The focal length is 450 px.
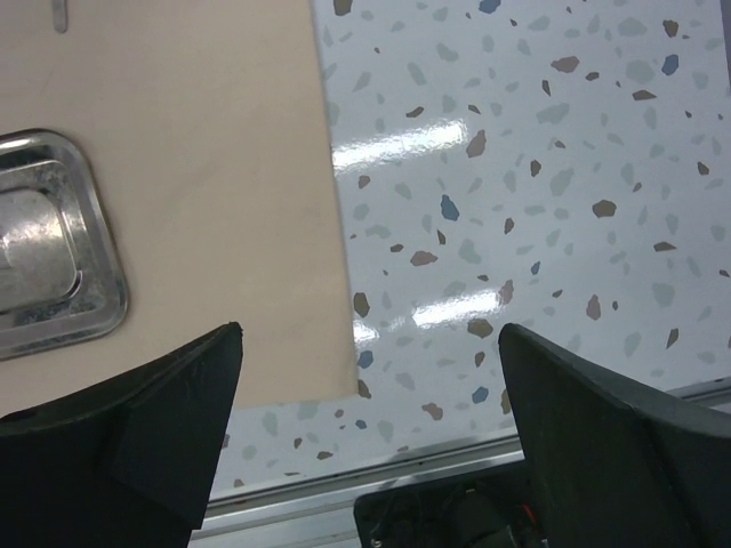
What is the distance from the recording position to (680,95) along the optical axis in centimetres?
34.4

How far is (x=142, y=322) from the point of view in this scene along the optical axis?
1.184 feet

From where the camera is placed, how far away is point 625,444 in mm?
75

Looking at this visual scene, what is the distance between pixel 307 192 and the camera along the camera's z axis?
35.0cm

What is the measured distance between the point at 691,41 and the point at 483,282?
0.24 meters

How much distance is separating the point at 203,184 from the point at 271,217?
57 millimetres

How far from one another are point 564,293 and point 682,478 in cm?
32.4

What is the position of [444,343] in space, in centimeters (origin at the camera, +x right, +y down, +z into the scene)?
(5.8, 5.1, 37.0)

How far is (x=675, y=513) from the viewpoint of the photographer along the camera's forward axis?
0.07m

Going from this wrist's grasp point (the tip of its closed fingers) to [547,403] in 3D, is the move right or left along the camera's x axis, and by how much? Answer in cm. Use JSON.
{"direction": "right", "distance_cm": 4.4}

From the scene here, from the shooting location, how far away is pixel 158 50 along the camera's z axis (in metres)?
0.33

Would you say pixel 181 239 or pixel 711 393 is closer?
pixel 181 239

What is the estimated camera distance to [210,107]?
1.112ft

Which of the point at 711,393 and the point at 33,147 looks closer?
the point at 33,147

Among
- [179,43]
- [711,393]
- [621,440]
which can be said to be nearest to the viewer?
[621,440]

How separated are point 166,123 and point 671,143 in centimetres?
39.2

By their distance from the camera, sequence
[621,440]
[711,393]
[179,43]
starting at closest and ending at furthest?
[621,440] < [179,43] < [711,393]

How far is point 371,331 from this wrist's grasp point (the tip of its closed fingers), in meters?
0.22

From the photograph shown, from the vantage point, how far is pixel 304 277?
1.178 feet

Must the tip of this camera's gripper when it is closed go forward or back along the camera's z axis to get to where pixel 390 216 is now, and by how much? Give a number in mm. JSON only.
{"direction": "forward", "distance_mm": 206}

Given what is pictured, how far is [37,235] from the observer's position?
13.73 inches

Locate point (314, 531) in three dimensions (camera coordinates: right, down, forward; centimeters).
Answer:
(-5.2, 21.9, 38.9)

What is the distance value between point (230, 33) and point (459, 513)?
1.332 ft

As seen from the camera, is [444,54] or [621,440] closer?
[621,440]

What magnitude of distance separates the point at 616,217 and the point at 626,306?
74 mm

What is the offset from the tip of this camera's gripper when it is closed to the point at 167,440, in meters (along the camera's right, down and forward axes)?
(-0.043, 0.016, -0.054)

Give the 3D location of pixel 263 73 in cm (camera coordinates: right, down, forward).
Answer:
(-8.4, -15.6, 33.6)
